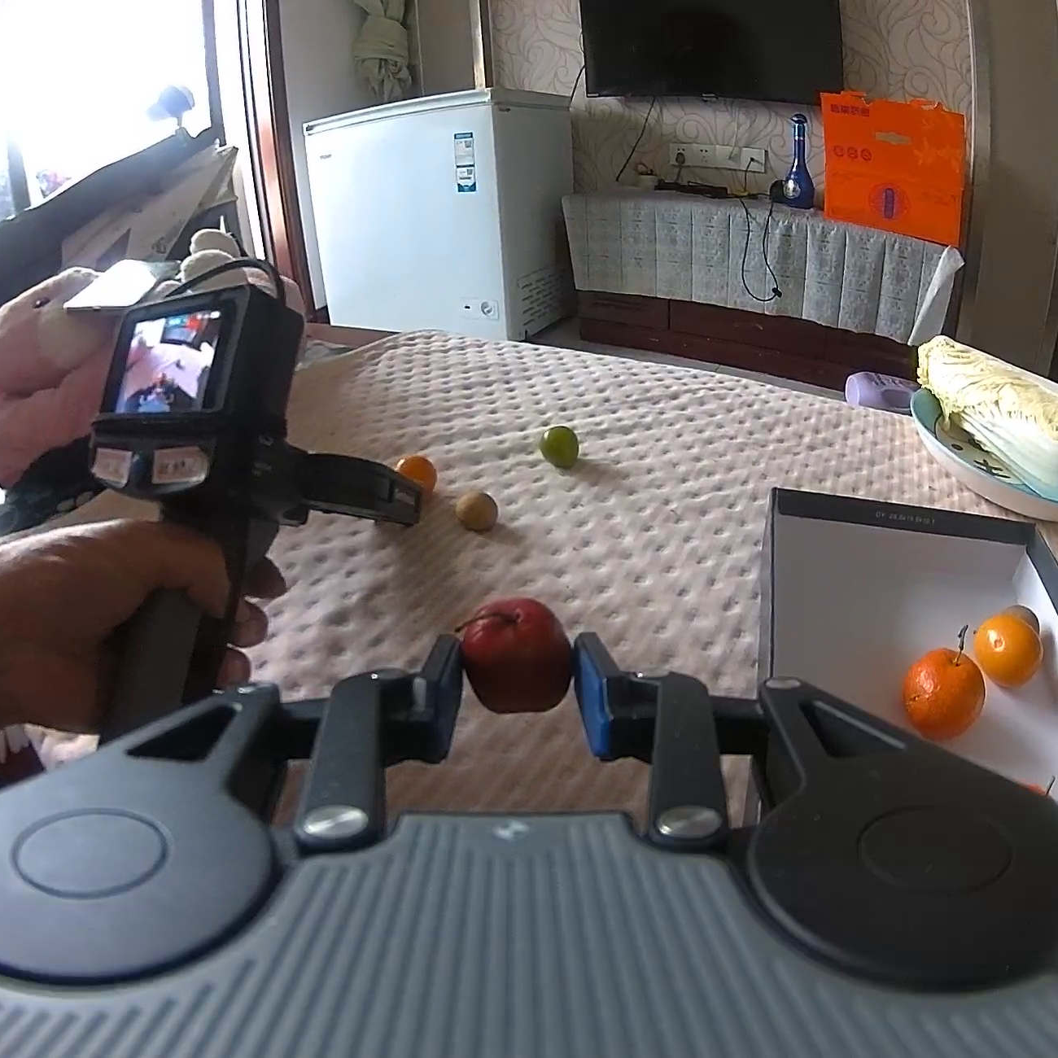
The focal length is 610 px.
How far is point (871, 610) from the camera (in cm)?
26.9
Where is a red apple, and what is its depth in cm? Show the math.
Pixel: (518, 656)
Endpoints: (512, 598), (522, 711)
Apparent size = √((522 − 512)² + (711 − 598)²) = 113 px
True size ≈ 2.6 cm
Distance from the camera = focal length × true size / apparent size = 610 × 2.6 / 113 = 14.0 cm
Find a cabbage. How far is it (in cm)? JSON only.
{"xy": [1018, 424], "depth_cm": 32.7}
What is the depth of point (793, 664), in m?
0.25
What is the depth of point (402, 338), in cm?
67.3
